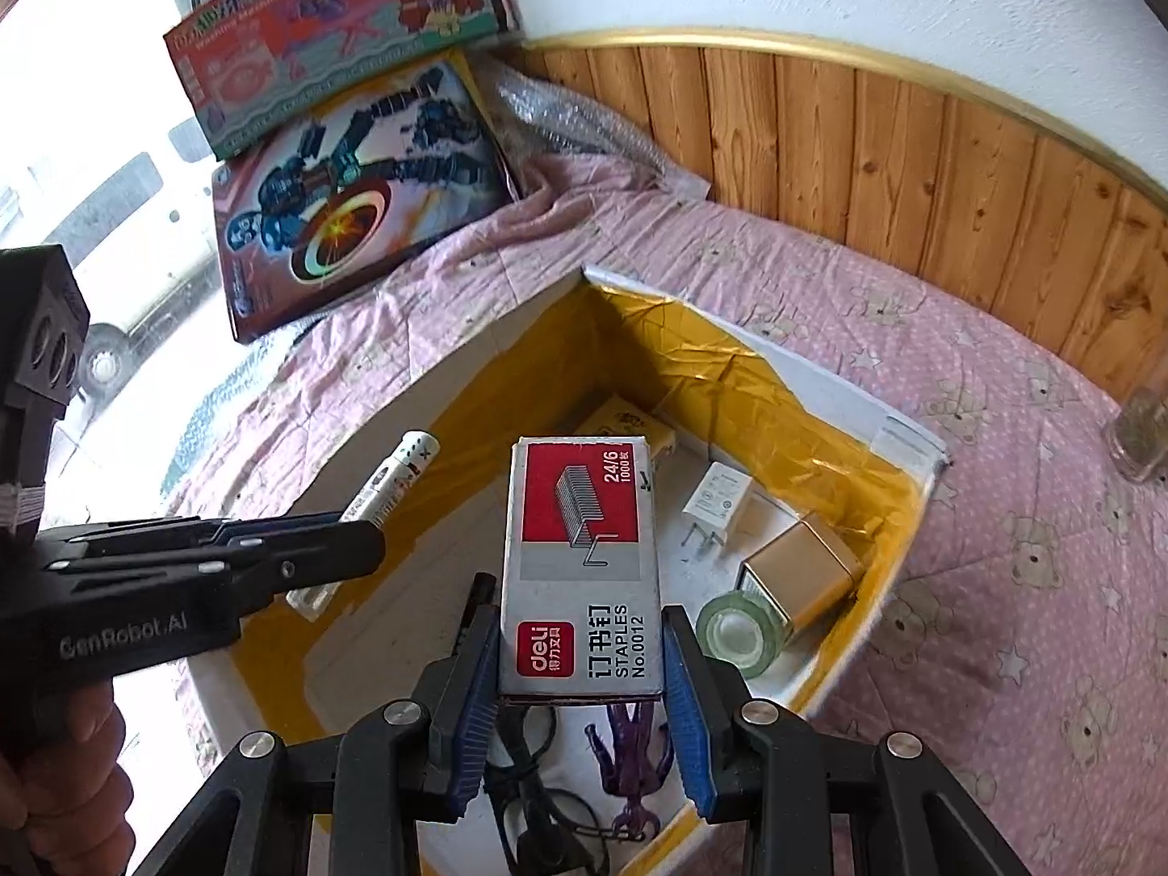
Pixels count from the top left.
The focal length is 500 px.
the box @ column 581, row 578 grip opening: 3.7 cm
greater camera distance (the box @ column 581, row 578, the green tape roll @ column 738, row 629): The green tape roll
